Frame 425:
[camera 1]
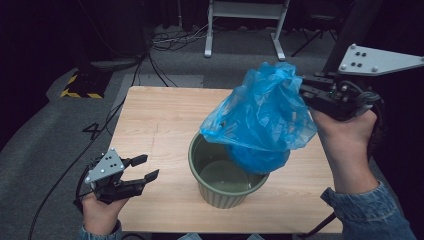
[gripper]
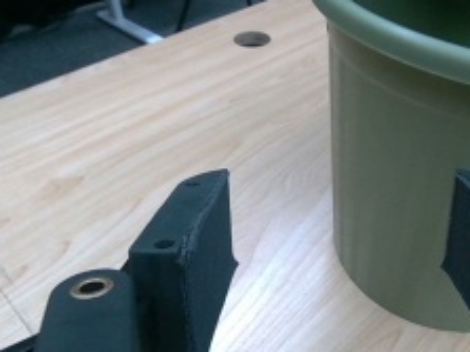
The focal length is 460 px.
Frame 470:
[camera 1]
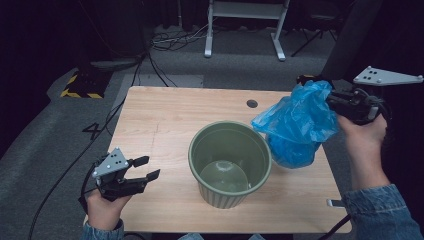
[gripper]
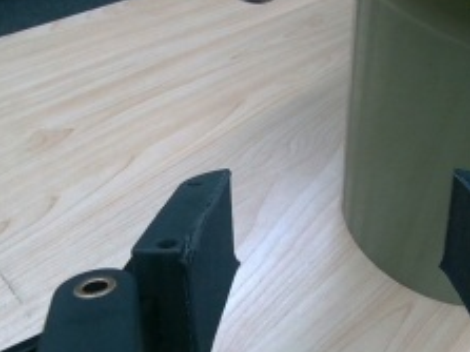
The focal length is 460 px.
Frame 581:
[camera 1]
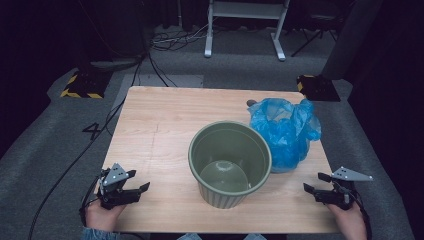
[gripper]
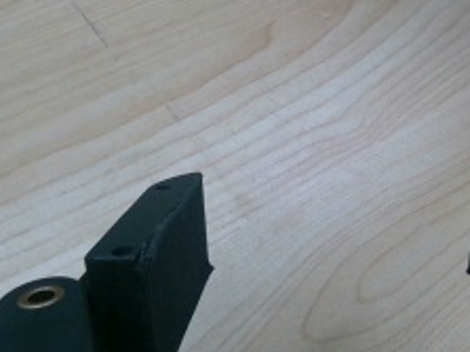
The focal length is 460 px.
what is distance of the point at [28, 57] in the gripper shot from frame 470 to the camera About 477 mm.
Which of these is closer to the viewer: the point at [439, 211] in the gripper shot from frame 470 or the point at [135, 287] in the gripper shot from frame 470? The point at [135, 287] in the gripper shot from frame 470.
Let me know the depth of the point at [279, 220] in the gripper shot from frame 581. About 160 mm.
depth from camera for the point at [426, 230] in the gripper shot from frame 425 About 225 mm.
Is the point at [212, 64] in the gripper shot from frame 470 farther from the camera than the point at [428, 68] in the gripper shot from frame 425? Yes.
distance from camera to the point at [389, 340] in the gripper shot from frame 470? About 251 mm.
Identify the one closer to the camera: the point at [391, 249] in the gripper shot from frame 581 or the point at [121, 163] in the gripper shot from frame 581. The point at [391, 249] in the gripper shot from frame 581.
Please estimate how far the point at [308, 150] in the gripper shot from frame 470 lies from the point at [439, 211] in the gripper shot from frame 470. About 165 mm.
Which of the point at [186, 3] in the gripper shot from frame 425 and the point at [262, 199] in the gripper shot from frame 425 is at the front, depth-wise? The point at [262, 199] in the gripper shot from frame 425.
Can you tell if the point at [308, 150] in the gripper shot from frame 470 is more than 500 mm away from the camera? No.
